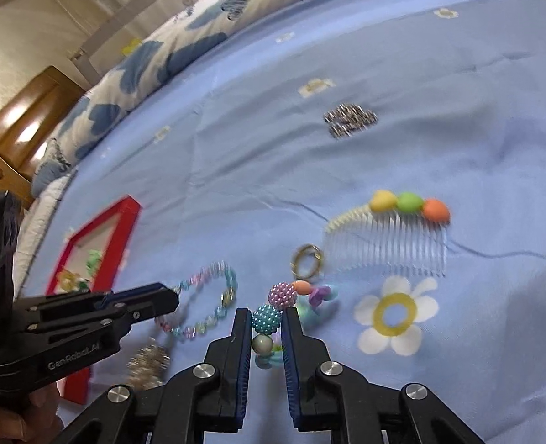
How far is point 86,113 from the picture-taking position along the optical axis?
84.4 cm

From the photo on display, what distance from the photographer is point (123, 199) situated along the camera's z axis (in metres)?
0.370

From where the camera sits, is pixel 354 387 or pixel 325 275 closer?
pixel 354 387

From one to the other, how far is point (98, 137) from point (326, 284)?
103.7cm

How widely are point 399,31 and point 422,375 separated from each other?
45.1 cm

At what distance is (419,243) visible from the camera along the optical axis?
0.145m

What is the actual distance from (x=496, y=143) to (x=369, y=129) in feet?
0.375

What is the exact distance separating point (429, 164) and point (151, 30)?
1750mm

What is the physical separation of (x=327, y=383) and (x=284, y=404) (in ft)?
0.263

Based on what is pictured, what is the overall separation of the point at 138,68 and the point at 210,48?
0.270 m

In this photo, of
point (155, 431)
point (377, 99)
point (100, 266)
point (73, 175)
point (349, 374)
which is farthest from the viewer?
point (73, 175)

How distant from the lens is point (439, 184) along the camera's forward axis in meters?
0.165

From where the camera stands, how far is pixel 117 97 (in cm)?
81.2

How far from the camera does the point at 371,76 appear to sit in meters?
0.286

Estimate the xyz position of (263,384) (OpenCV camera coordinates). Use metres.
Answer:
(-0.005, 0.093, 0.142)

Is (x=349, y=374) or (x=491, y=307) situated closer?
(x=349, y=374)

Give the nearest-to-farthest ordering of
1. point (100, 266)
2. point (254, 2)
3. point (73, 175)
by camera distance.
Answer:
point (100, 266)
point (254, 2)
point (73, 175)

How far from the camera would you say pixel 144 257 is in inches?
11.47

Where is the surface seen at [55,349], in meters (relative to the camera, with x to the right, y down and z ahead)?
(-0.103, 0.058, 0.093)

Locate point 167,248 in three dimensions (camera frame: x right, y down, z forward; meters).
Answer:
(-0.110, 0.026, 0.278)

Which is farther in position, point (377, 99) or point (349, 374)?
point (377, 99)

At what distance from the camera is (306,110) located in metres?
0.304

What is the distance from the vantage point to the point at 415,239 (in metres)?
0.147
